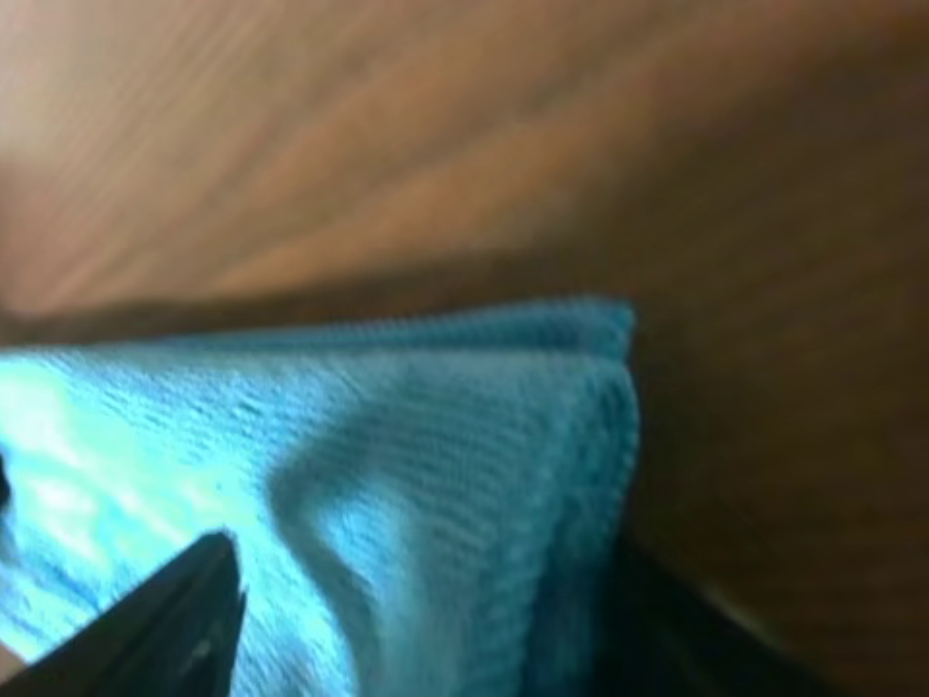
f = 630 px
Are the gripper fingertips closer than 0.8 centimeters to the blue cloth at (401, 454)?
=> No.
